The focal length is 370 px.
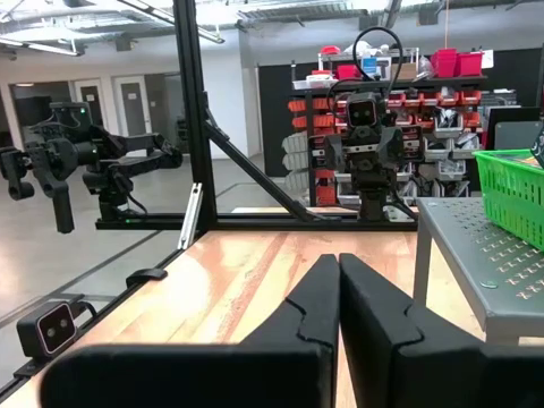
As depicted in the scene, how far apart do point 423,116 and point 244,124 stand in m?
3.131

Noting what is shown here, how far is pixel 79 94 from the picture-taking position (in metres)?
4.892

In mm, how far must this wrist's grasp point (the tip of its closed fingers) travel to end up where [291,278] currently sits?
470

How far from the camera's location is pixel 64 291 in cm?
244.9

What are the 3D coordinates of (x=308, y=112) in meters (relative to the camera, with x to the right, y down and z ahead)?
(0.271, -0.659, 2.639)

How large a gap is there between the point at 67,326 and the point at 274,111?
4.113 meters

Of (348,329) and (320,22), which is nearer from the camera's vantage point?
(348,329)

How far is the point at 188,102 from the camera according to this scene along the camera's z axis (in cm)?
76.0

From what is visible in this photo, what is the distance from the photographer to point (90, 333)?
0.464 metres

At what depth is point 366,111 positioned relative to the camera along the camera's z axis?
58.5 centimetres

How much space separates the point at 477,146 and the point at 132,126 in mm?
4194

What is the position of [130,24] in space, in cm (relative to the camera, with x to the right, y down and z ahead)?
(-173.9, -222.9, 467.3)

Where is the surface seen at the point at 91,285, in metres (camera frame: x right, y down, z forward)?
(-1.204, 0.543, 2.535)

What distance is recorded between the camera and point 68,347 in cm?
43.7

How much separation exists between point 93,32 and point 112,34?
22.7cm

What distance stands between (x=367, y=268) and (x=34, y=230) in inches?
173.77

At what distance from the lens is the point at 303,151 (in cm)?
282.3

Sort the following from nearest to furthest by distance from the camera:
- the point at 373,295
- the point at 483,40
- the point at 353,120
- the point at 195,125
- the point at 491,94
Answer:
1. the point at 373,295
2. the point at 353,120
3. the point at 195,125
4. the point at 491,94
5. the point at 483,40

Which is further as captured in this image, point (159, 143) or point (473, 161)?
point (473, 161)

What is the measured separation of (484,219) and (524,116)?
6.659ft

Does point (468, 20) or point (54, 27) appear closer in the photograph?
point (468, 20)

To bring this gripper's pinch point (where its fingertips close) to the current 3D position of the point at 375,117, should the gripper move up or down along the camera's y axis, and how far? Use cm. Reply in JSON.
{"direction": "up", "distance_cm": 16.1}

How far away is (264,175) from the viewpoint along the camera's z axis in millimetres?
771

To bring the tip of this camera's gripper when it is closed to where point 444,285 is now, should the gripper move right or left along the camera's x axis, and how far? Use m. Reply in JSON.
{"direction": "right", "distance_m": 0.229}

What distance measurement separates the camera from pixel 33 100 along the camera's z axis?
496.5cm

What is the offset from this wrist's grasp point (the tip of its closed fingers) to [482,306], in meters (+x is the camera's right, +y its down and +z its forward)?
(0.088, 0.033, 0.070)

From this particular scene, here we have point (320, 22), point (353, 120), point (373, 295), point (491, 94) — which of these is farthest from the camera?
point (320, 22)
